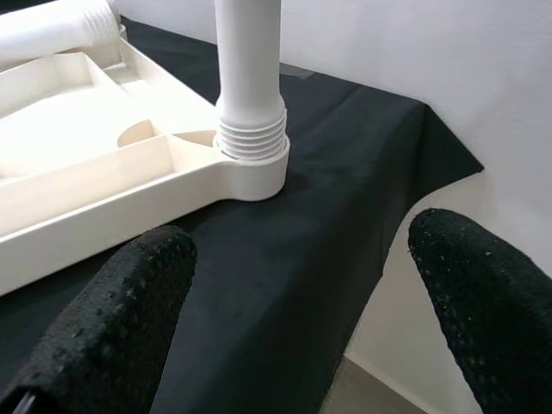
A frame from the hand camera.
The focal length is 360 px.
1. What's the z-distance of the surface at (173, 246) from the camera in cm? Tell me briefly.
Depth: 8.5 cm.
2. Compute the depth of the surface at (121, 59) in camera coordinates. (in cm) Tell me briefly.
Around 45.1 cm.
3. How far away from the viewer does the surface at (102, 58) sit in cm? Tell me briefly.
Close to 43.7 cm.
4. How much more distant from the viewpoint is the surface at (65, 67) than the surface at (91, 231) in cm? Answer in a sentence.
That's about 17.8 cm.
